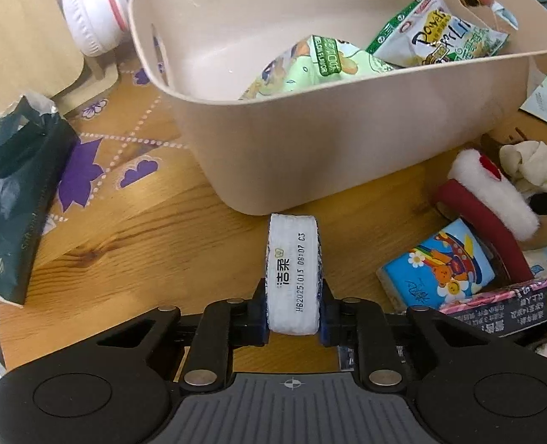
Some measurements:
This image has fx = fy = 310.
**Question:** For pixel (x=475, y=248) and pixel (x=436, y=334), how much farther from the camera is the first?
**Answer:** Just about 87 millimetres.

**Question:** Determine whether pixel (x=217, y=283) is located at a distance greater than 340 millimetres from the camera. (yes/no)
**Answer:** no

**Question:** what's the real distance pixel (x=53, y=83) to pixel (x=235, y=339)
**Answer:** Estimated: 284 millimetres.

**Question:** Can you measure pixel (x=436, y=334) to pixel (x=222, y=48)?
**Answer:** Best guess: 266 millimetres.

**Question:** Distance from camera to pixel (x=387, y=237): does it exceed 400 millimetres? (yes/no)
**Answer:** no

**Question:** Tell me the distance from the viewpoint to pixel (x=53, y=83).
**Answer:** About 221 millimetres from the camera.

